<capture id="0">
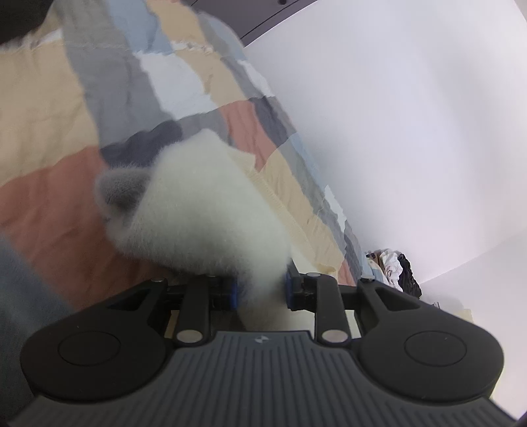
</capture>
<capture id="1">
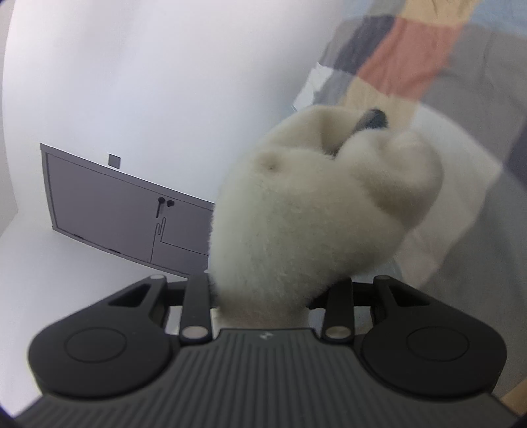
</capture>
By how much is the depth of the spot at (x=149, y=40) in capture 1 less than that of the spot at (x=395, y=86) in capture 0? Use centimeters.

20.4

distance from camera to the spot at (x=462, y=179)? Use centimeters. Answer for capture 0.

118.9

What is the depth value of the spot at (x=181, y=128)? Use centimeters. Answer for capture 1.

123.6

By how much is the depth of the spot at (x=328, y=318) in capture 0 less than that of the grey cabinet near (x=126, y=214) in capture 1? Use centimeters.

149.1

